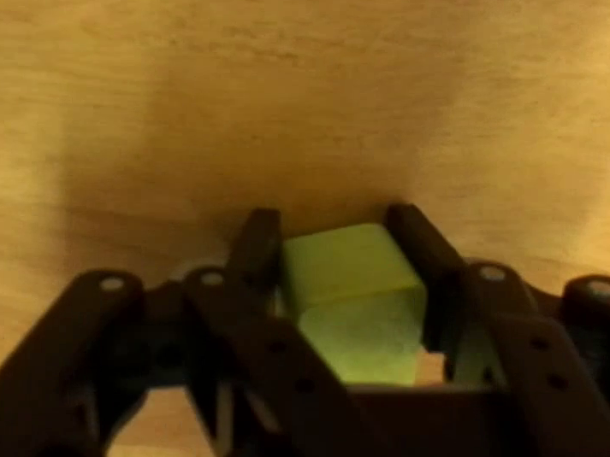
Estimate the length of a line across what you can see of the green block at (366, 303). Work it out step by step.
True span: about 3.1 cm
Endpoints: (283, 301), (425, 305)
Apparent span = sqrt((425 - 283)^2 + (305 - 301)^2) = 142 px
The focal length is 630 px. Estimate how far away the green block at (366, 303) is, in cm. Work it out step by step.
Depth = focal length * true span / apparent span = 630 * 3.1 / 142 = 13.8 cm
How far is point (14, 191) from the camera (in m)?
0.153
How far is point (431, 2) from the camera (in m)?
0.146
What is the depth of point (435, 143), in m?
0.160
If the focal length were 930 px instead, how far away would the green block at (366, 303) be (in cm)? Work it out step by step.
Depth = focal length * true span / apparent span = 930 * 3.1 / 142 = 20.3 cm
